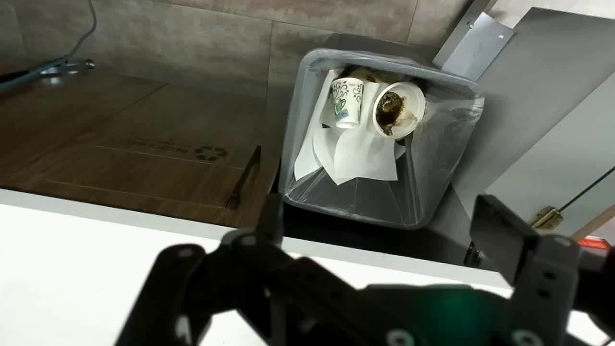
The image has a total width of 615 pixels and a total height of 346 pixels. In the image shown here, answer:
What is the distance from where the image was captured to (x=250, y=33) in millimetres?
1251

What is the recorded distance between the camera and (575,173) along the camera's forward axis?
57.8cm

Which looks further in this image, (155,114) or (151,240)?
(155,114)

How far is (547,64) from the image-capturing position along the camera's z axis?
73.2cm

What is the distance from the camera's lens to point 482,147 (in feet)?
2.648

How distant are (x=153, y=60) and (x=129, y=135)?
48.6cm

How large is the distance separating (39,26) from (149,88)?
0.493 metres

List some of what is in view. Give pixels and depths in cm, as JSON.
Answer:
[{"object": "lined bin", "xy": [434, 192], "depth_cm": 85.5}]

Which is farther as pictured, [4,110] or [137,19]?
[137,19]

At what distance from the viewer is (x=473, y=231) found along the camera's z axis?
160 millimetres

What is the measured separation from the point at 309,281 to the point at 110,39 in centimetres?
155.5

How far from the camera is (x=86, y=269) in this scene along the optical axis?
0.572 meters

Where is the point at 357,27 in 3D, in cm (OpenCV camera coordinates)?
(15.9, -49.9, 120.1)

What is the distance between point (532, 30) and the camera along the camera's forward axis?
0.815 m

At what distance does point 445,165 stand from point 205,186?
22.34 inches

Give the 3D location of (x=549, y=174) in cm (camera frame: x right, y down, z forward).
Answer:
(41.9, 0.1, 61.8)

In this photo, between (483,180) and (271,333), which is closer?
(271,333)

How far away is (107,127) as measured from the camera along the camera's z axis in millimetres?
1030
